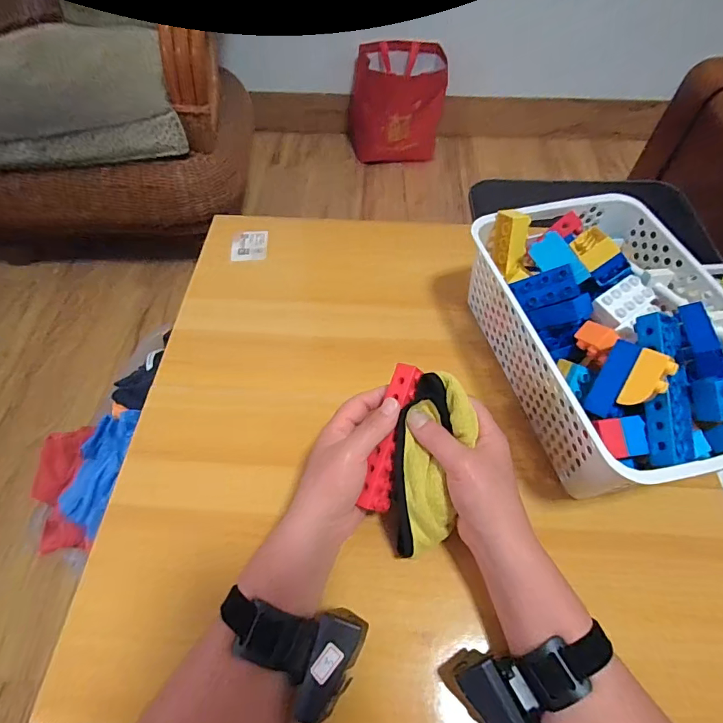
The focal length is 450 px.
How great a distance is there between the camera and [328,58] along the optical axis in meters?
1.605

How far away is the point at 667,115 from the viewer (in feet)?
3.534

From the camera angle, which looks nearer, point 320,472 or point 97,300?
point 320,472

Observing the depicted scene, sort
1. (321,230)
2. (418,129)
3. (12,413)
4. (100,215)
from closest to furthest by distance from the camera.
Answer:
(321,230) < (12,413) < (100,215) < (418,129)

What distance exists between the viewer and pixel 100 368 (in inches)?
43.46

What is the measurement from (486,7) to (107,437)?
2392mm

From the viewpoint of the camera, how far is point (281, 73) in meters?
1.615

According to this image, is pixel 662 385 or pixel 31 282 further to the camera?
pixel 31 282

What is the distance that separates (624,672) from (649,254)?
409 mm

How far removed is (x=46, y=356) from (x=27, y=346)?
0.240 ft

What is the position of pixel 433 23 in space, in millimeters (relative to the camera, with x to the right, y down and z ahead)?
(341, -1607, 2117)

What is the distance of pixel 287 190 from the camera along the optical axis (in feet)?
4.848

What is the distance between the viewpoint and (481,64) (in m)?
2.190

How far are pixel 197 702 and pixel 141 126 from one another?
1.103 m

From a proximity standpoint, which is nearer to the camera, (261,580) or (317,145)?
(261,580)

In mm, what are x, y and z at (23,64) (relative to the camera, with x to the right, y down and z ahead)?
(-821, -721, 1081)

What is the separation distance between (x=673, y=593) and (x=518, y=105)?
159.4cm

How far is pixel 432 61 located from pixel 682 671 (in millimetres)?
1730

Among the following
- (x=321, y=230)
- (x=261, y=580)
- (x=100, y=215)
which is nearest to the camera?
(x=261, y=580)

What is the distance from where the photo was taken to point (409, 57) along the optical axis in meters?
1.505

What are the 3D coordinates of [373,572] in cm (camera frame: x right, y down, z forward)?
(1.1, 18.8, 39.6)

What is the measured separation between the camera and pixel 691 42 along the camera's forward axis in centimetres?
163.9

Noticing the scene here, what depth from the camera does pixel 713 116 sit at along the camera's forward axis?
934mm
